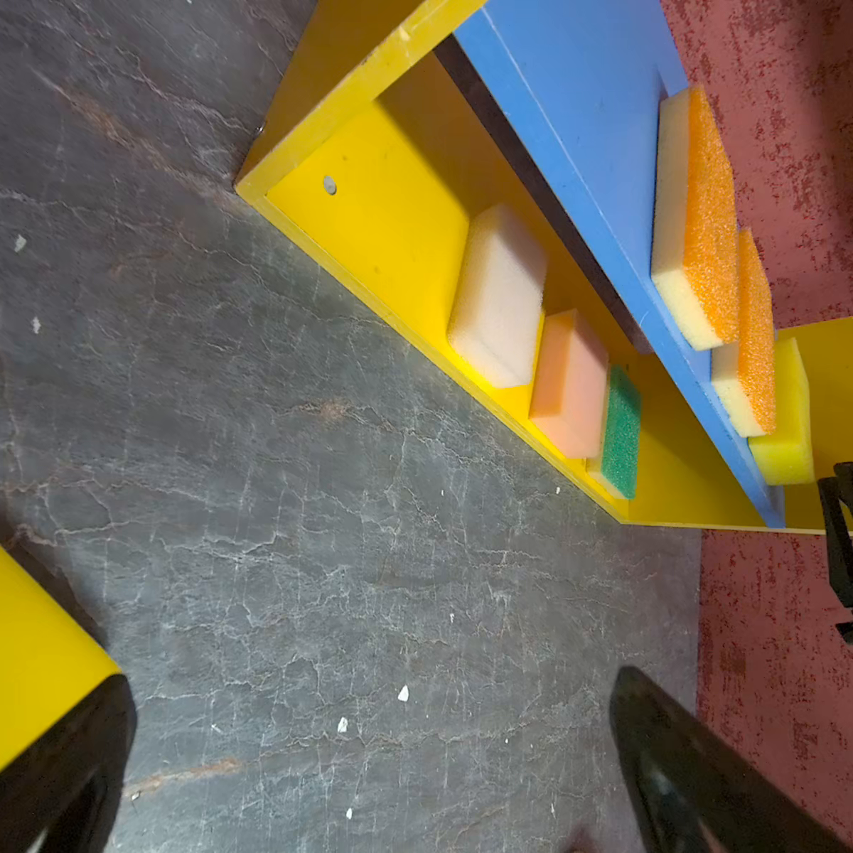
Bucketing x into two bins where bin 0 is the right half, which does the peach sponge at (568, 385) fall in, column 0 or column 1? Answer in JSON.
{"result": "column 0"}
Assuming x increases rightward, does the peach sponge at (568, 385) have a smaller x-coordinate than the image's centre pixel? Answer in JSON.
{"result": "no"}
